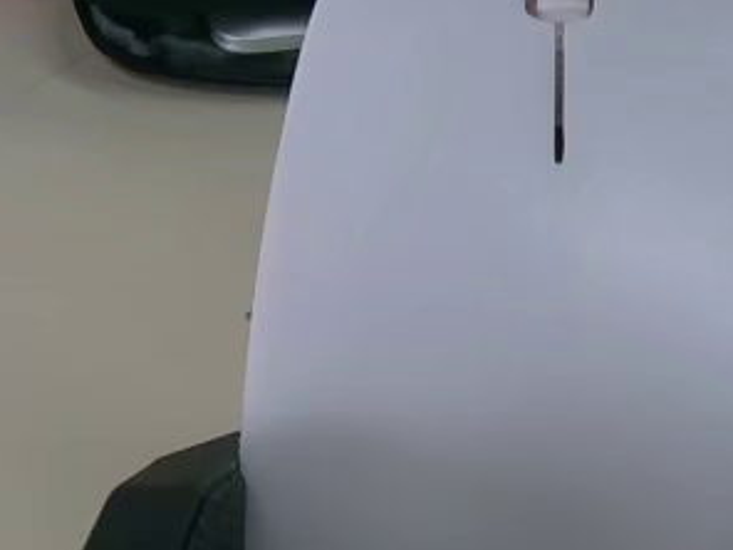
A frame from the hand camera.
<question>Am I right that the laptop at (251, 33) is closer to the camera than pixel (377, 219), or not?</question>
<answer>No</answer>
